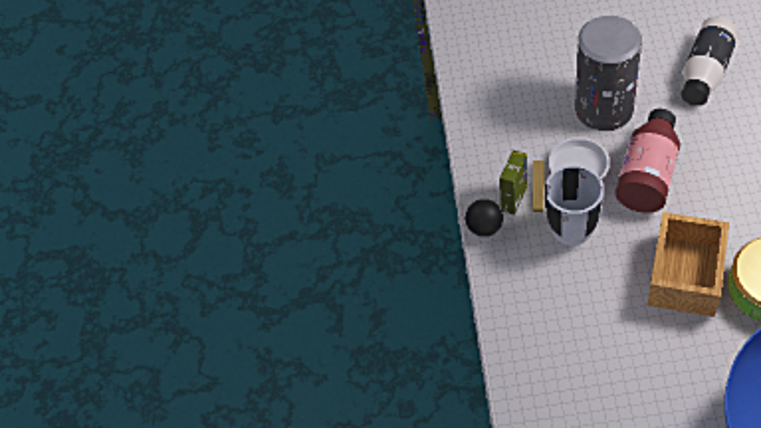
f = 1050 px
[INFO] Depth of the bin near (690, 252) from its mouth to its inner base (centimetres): 3.6 cm
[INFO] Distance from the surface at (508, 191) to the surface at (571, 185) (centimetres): 6.5 cm
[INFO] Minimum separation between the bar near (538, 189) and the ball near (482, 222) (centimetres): 3.6 cm
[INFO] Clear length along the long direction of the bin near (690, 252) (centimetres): 7.2 cm
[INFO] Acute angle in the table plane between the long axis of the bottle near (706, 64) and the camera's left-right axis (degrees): 64°
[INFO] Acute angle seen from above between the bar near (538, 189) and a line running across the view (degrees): 85°
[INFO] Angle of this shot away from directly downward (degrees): 34°
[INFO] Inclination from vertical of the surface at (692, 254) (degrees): 90°
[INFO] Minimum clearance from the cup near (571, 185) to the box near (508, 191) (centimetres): 3.4 cm
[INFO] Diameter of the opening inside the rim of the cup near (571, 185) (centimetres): 5.3 cm
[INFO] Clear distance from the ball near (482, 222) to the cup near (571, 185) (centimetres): 4.6 cm
